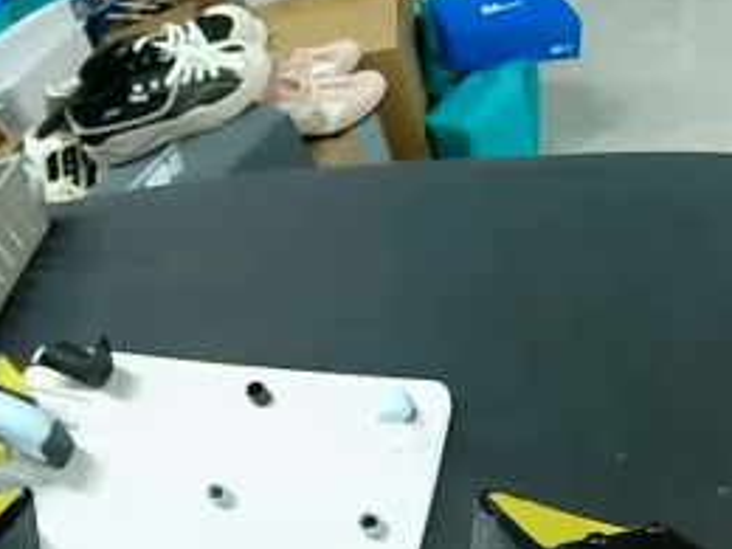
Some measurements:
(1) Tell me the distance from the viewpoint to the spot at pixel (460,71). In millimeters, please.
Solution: Looks like 1289 millimeters.
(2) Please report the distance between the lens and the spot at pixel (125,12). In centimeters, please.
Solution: Somewhere near 248.3 centimeters.
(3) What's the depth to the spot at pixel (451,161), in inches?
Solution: It's about 16.5 inches away.
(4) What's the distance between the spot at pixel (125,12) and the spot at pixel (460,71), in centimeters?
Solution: Roughly 196.8 centimeters in a straight line.
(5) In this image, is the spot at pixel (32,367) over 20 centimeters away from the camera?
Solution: Yes.
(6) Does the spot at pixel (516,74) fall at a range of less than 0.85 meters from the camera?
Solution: No.
